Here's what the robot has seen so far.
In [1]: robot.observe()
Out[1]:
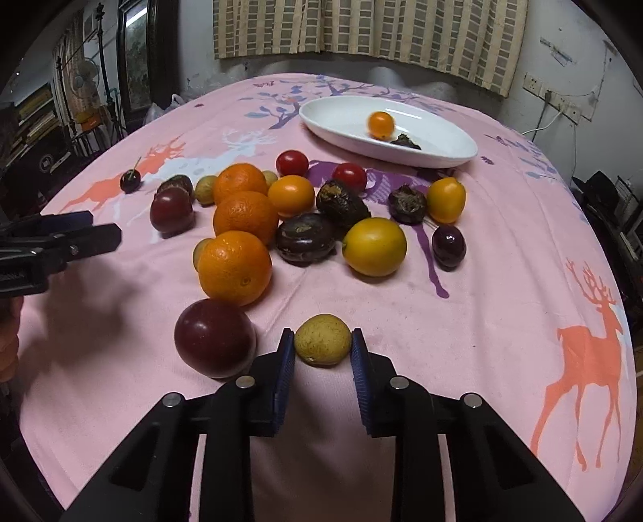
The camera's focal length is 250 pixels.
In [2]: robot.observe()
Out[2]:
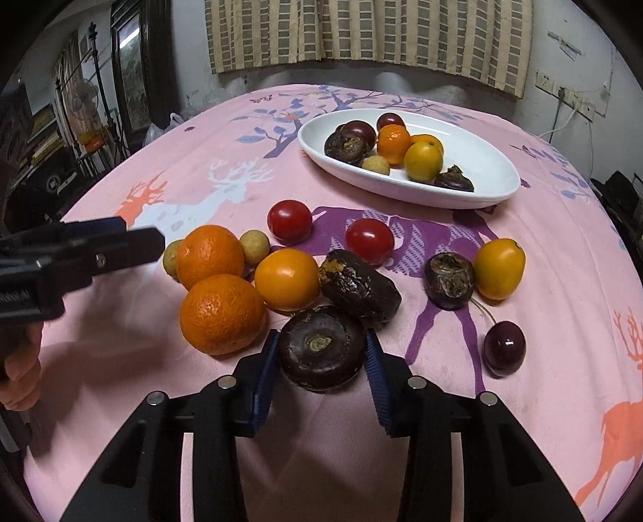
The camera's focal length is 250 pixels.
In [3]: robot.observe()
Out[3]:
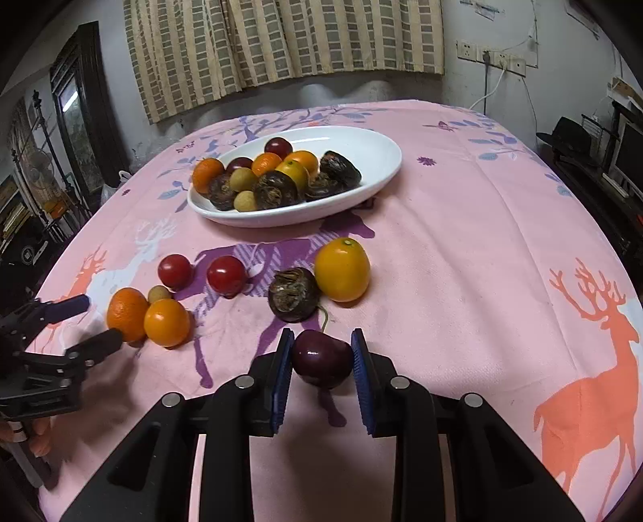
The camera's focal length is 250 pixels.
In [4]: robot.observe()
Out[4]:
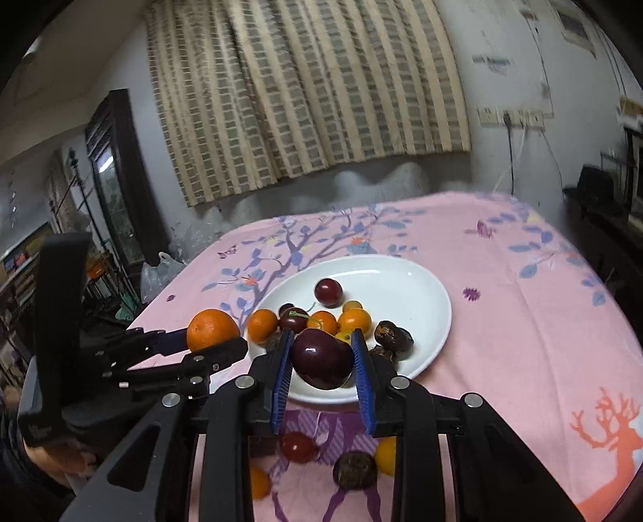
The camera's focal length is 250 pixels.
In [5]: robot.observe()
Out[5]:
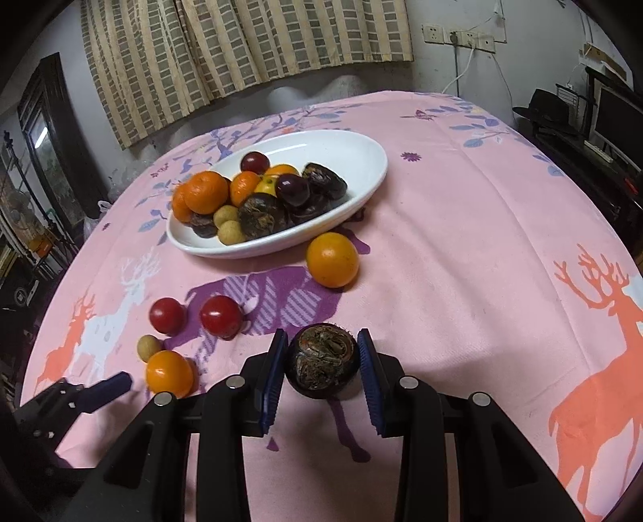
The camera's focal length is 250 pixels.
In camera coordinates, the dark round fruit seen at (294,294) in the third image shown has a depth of 15.3 cm.
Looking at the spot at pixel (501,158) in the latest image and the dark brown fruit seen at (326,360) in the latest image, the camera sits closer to the dark brown fruit seen at (326,360) in the latest image.
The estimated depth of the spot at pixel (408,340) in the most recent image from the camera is 13.6 cm.
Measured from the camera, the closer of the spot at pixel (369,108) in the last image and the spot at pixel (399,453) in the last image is the spot at pixel (399,453) in the last image.
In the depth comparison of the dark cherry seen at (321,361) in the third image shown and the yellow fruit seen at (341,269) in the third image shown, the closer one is the dark cherry.
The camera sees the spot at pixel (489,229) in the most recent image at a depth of 17.3 cm.
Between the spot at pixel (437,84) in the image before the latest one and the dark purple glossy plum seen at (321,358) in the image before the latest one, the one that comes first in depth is the dark purple glossy plum seen at (321,358) in the image before the latest one.
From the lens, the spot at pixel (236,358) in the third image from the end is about 14.5 cm away.
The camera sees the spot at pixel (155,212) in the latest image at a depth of 34.4 cm.
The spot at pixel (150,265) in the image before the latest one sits 122.4 cm from the camera.
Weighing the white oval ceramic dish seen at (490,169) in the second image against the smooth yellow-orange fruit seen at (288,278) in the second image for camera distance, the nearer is the smooth yellow-orange fruit.
